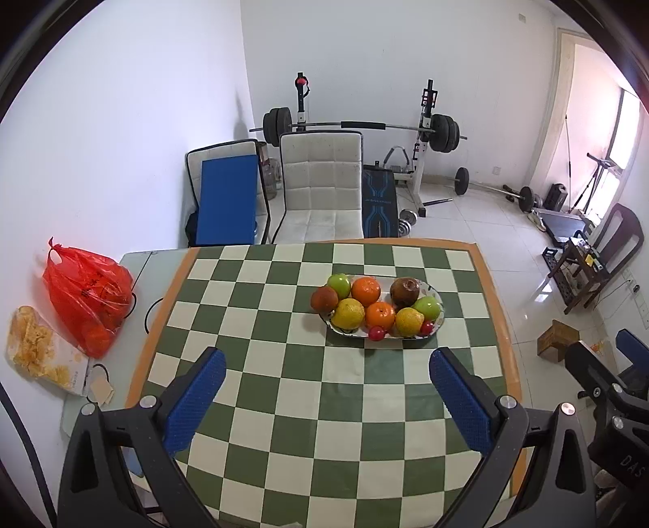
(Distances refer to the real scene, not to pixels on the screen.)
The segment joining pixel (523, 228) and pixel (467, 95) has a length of 1.373 metres.
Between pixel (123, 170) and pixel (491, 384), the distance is 1.292 metres.
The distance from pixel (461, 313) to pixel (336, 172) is 0.899 metres.
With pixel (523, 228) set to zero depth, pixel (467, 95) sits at -0.332 metres.
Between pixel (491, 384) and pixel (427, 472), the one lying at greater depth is pixel (491, 384).
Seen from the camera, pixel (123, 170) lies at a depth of 0.638 metres.
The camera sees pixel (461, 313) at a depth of 0.519 metres.
